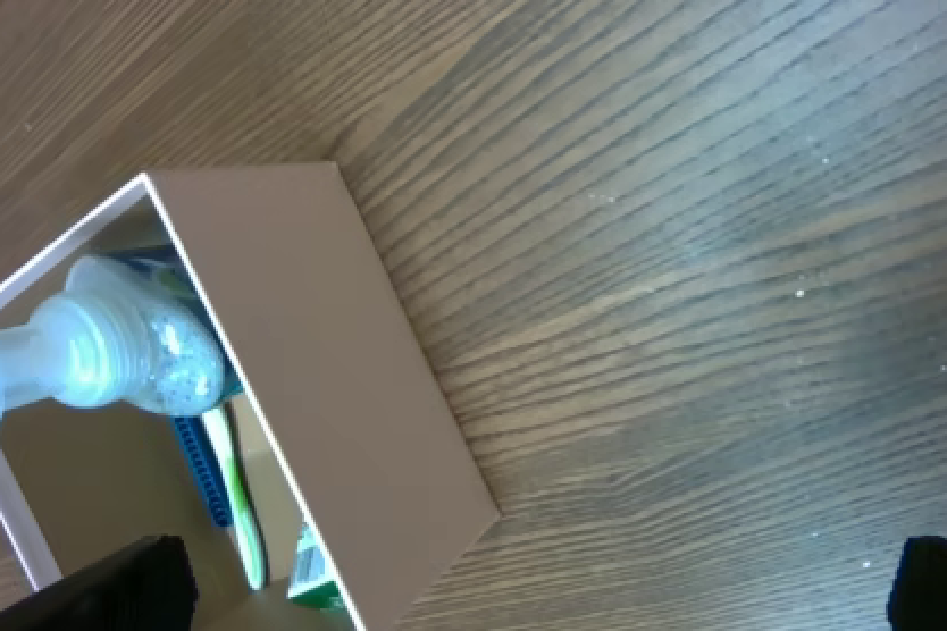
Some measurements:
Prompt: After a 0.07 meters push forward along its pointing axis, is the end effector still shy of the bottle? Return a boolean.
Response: true

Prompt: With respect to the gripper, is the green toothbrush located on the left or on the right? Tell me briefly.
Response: Left, I think.

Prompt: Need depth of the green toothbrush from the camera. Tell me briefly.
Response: Somewhere near 0.411 meters.

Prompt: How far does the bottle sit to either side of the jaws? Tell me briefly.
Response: About 0.147 meters to the left.

